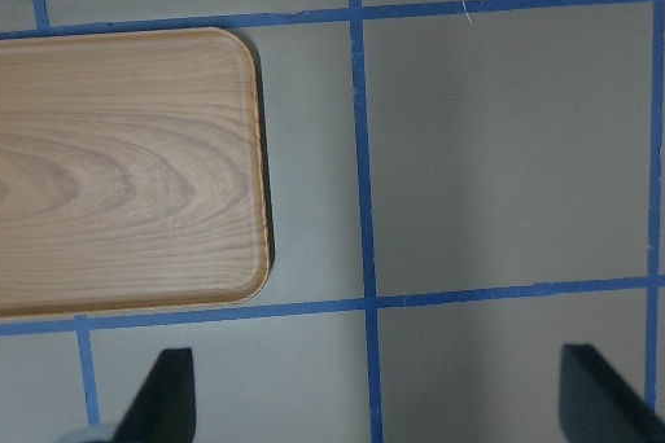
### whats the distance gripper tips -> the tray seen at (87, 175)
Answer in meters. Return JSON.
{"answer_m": 0.386}

